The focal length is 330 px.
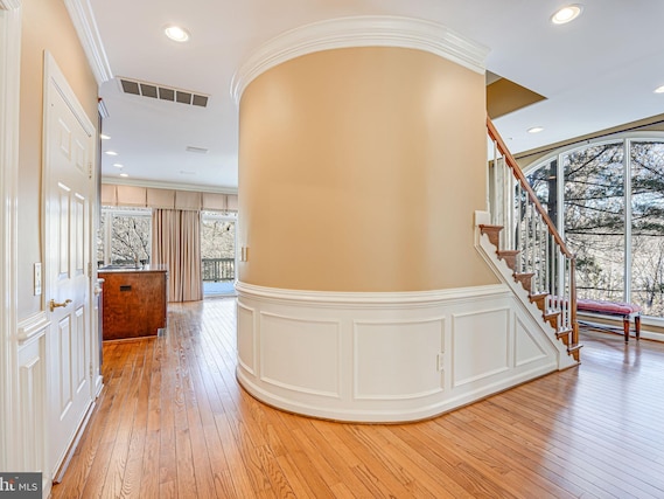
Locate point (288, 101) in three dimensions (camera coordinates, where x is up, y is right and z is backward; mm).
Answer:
(1109, -322, -2458)

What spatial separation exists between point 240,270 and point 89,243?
3.78ft

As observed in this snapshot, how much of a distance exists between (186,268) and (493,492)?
7.28 meters

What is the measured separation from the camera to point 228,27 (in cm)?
231

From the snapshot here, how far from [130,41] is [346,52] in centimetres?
161

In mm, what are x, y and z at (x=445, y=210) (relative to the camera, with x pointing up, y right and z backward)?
(284, 838, -2418)

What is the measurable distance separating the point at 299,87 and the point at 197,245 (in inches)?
241

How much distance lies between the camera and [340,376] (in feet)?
7.56

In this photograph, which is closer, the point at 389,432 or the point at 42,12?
the point at 42,12

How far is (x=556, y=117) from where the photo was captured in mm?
4049

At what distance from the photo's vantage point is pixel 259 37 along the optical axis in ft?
7.98

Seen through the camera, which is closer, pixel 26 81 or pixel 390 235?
pixel 26 81

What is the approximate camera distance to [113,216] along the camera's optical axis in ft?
24.5

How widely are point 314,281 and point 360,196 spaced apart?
26.6 inches

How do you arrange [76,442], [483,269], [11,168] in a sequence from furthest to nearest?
[483,269]
[76,442]
[11,168]

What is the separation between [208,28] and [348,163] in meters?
1.37

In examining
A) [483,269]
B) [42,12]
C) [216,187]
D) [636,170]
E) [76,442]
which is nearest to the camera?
[42,12]

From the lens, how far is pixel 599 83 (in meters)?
3.20

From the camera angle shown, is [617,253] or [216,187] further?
[216,187]

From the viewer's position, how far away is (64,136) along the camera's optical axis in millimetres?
1944

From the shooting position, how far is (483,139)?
104 inches

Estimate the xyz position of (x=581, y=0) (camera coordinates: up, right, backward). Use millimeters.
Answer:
(1601, 1610, -2099)

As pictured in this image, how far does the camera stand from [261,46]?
2519 millimetres
